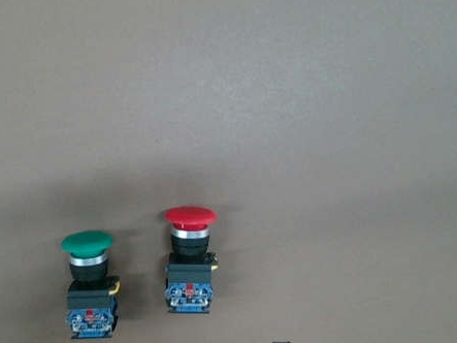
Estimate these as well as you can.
If this photo were flipped horizontally, left to right, would the green-capped button at (88, 244) be on the right or left side of the red cap at (186, 218)?
right
In standard image coordinates, is the x value of the green-capped button at (88, 244) greater than half the image width?
no
